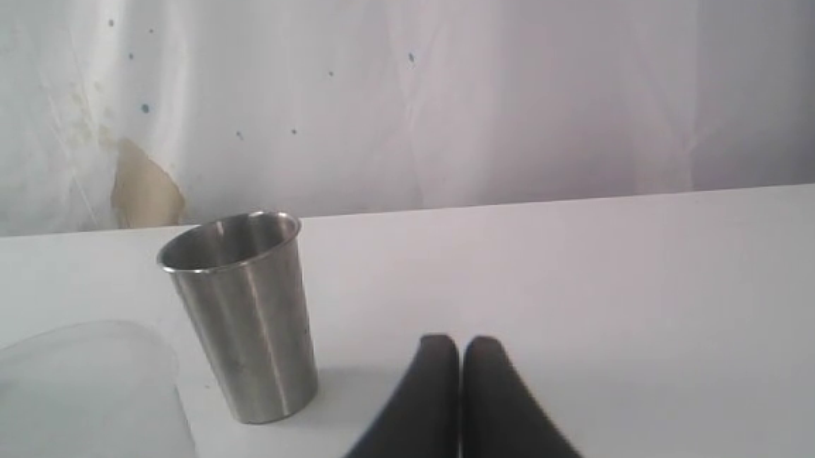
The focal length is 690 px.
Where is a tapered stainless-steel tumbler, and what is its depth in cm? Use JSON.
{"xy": [233, 267], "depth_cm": 36.4}
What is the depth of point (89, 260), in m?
0.812
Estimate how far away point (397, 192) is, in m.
0.859
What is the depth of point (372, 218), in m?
0.793
